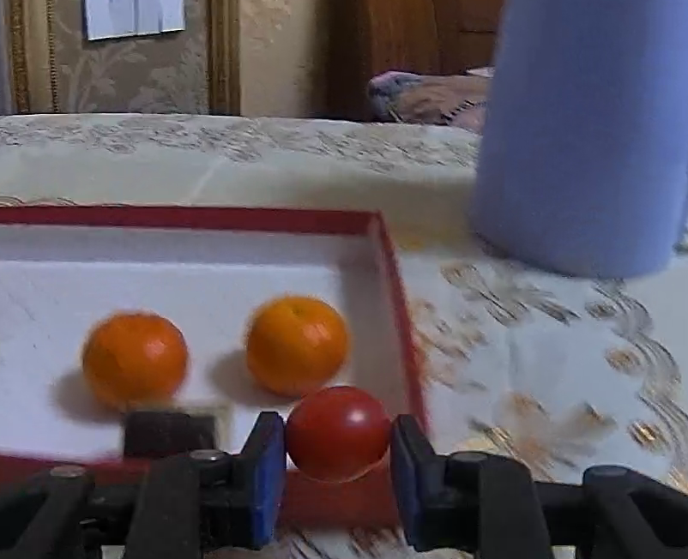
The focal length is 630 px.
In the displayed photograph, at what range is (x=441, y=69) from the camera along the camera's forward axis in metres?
1.308

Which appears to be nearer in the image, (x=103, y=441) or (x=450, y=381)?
(x=103, y=441)

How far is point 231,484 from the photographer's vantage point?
0.325 ft

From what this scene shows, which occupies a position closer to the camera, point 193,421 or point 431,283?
point 193,421

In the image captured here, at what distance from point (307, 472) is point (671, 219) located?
0.327m

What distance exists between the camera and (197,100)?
1116 mm

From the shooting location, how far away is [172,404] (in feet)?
0.842

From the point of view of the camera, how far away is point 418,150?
579 millimetres

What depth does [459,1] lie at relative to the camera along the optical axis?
1.321 meters

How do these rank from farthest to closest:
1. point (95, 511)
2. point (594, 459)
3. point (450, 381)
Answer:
point (450, 381) > point (594, 459) > point (95, 511)

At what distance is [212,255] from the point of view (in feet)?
1.177

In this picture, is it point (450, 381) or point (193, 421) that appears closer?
point (193, 421)

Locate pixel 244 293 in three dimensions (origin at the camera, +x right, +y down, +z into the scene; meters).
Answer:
(-0.052, 0.007, 0.336)

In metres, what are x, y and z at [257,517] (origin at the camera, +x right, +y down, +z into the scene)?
(-0.013, 0.037, 0.093)

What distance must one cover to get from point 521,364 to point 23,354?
0.238m

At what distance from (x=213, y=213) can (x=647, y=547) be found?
314 millimetres

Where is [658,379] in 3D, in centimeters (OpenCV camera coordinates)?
(15.2, 4.9, 28.0)

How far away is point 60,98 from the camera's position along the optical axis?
957 millimetres

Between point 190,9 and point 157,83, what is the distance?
146 millimetres

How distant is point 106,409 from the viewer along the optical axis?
0.251m

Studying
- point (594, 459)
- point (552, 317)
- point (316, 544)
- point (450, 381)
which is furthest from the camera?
point (552, 317)

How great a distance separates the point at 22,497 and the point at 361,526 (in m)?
0.145

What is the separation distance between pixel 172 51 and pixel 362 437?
1050mm
